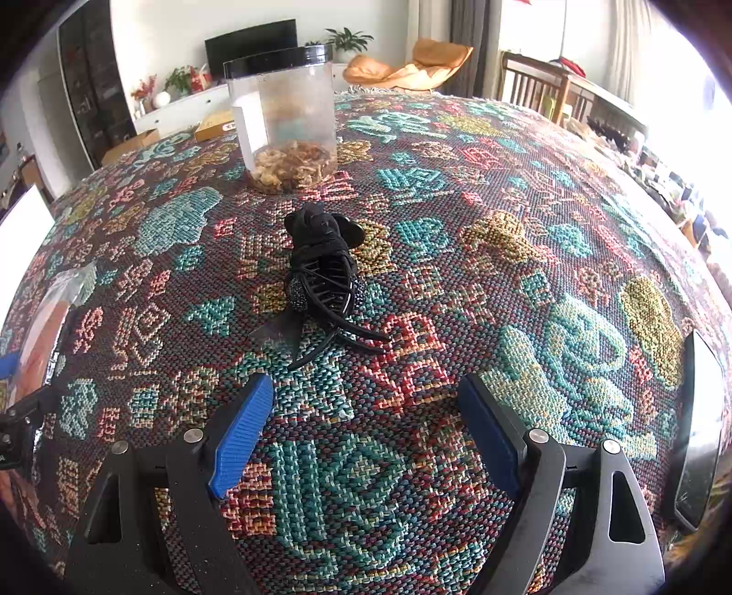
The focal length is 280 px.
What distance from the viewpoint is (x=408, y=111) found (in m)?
0.37

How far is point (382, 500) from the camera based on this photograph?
90 mm

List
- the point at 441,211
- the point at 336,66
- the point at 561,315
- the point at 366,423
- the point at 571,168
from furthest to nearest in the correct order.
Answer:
the point at 336,66
the point at 571,168
the point at 441,211
the point at 561,315
the point at 366,423

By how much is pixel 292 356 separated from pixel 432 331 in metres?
0.07

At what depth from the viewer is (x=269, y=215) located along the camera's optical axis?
7.80 inches

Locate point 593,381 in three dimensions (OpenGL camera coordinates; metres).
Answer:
(0.125, -0.042, -0.110)

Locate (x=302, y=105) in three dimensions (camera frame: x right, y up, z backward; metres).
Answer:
(-0.043, 0.144, -0.165)

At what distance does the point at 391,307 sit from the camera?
0.15m

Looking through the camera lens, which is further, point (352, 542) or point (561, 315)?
point (561, 315)

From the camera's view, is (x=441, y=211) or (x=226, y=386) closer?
(x=226, y=386)

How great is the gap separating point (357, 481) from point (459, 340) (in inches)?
3.16

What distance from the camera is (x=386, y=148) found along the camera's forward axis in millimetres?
268

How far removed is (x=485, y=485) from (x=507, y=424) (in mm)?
41

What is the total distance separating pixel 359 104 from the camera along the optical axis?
0.40 metres

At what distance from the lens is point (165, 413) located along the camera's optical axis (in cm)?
10.9

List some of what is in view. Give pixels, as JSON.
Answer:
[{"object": "dark phone", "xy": [698, 429]}, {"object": "black lid", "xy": [279, 61]}]

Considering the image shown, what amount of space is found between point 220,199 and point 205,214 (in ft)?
0.07

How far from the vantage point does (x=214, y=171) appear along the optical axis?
260 millimetres
